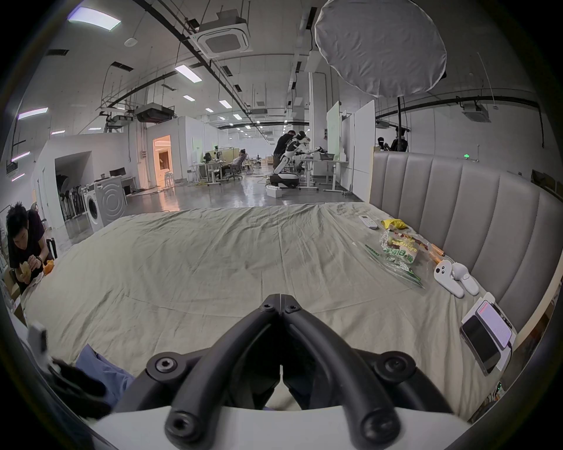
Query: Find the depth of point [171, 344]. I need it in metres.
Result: 0.21 meters
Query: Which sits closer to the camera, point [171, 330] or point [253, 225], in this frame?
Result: Point [171, 330]
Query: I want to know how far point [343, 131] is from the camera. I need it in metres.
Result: 3.44 meters
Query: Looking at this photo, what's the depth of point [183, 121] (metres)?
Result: 5.28 meters
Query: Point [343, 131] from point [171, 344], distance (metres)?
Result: 4.41 meters
